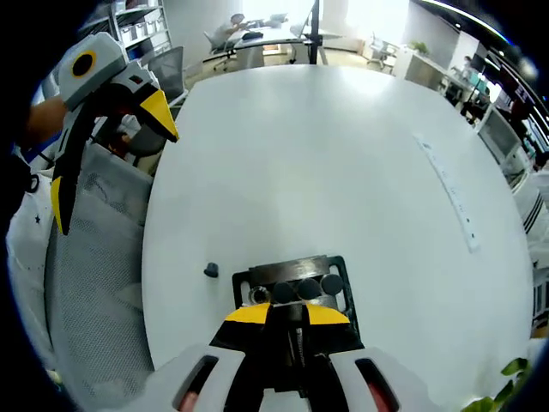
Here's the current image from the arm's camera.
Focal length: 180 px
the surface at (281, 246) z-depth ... 22.6 cm
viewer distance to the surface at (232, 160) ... 28.7 cm
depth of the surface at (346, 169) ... 27.4 cm
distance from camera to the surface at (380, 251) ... 21.8 cm
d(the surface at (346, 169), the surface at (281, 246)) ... 16.3 cm
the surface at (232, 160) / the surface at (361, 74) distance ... 61.4 cm
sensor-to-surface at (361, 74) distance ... 47.5 cm
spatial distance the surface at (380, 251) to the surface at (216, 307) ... 22.4 cm
